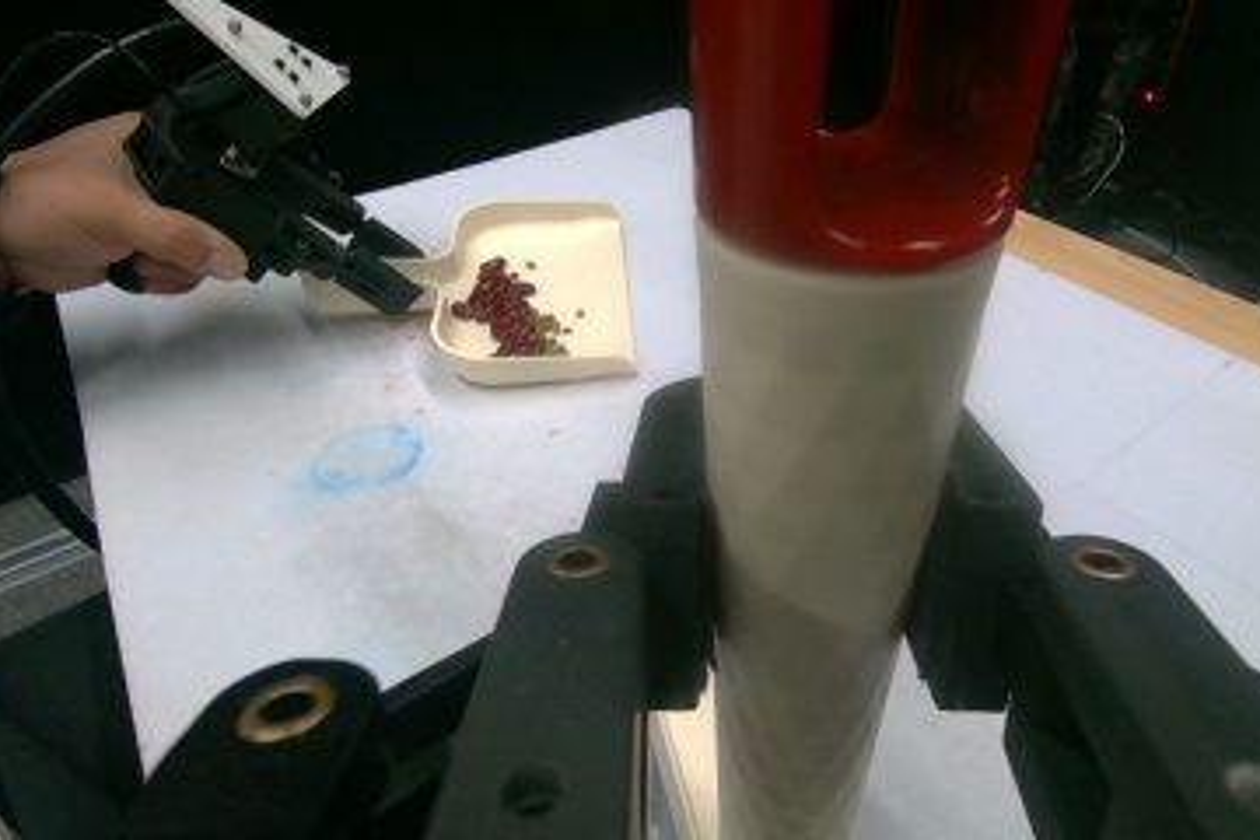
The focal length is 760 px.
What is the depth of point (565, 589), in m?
0.069
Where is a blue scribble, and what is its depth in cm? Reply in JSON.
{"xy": [372, 456], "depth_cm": 35.3}
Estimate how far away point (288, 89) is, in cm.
33.3
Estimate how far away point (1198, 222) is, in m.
1.803
